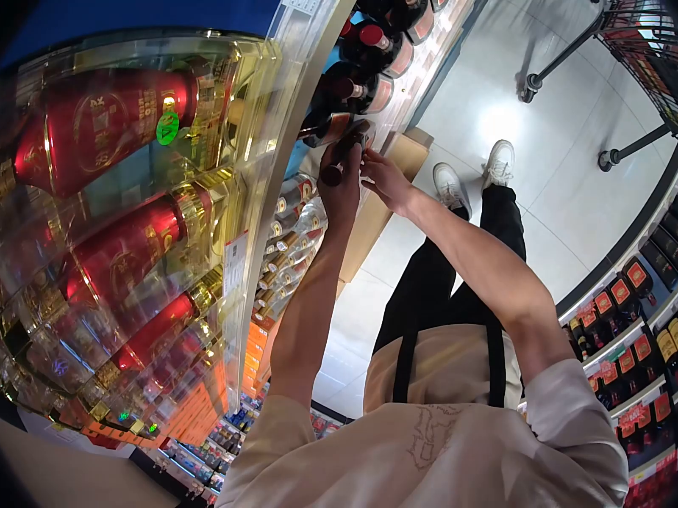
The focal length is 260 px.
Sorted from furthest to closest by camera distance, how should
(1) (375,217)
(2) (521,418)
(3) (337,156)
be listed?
(1) (375,217), (3) (337,156), (2) (521,418)

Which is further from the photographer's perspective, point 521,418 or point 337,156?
point 337,156

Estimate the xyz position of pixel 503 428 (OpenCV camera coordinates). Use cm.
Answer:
(17.6, 19.1, 19.3)

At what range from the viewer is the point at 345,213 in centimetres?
42.6

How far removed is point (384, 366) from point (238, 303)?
310 millimetres

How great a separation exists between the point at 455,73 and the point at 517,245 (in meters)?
0.765

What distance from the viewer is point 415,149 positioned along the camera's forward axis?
620mm

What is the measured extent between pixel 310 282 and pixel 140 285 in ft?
0.920

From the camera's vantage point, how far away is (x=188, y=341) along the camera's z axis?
1.311ft

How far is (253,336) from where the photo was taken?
2.550 ft

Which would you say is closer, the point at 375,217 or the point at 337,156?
the point at 337,156

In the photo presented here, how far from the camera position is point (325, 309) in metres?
0.407

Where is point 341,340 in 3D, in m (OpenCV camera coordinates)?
(0.017, 0.673, 1.950)

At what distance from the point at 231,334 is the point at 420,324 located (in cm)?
38.3

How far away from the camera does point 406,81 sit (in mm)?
491

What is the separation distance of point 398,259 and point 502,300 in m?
1.052

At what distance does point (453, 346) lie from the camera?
0.433 metres

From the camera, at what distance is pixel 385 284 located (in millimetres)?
1424

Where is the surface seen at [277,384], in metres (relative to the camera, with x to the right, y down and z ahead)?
(-0.089, 0.187, 0.333)

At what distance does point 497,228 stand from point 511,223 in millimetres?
47

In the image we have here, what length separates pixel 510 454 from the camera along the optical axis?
0.521 feet

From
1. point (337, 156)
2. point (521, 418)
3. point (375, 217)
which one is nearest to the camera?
point (521, 418)
